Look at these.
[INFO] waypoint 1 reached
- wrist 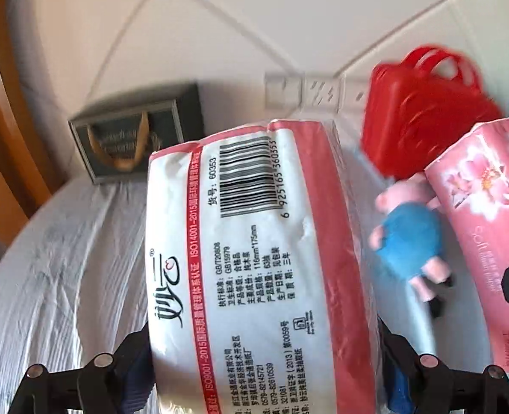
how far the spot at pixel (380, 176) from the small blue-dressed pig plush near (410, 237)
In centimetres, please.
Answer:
25.2 centimetres
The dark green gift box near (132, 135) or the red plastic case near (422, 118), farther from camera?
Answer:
the dark green gift box
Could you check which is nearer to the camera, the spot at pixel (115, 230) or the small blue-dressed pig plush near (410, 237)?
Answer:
the small blue-dressed pig plush near (410, 237)
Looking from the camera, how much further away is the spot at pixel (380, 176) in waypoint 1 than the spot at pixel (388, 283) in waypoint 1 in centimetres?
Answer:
18.0 centimetres
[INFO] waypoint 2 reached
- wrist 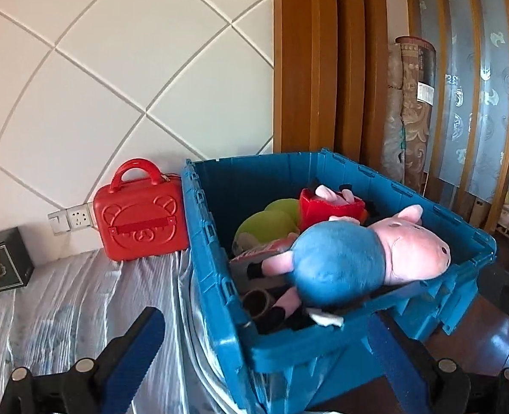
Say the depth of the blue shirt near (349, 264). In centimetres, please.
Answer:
22.5 centimetres
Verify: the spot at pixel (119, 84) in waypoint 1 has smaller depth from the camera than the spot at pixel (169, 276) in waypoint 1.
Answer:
no
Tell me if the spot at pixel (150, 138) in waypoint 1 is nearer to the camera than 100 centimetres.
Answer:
yes
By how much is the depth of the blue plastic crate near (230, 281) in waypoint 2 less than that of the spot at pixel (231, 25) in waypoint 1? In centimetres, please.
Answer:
20.0 centimetres
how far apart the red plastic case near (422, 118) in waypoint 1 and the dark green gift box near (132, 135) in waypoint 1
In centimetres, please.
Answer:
52.1 centimetres
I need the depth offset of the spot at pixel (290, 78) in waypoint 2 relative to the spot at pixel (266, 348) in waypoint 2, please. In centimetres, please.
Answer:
62.1 centimetres
